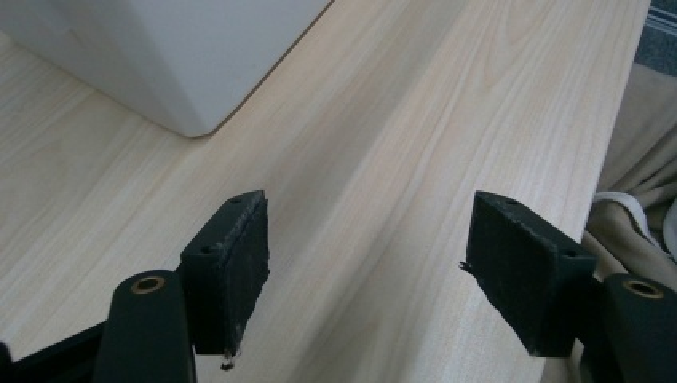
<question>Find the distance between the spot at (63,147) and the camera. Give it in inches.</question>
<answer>7.0 in</answer>
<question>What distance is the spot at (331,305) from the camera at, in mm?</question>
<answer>151 mm</answer>
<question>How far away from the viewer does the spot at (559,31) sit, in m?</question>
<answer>0.214 m</answer>
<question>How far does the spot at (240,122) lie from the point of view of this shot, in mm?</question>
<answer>185 mm</answer>
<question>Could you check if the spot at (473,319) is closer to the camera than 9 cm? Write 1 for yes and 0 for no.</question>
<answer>0</answer>
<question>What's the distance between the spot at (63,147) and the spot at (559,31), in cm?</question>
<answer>29.3 cm</answer>
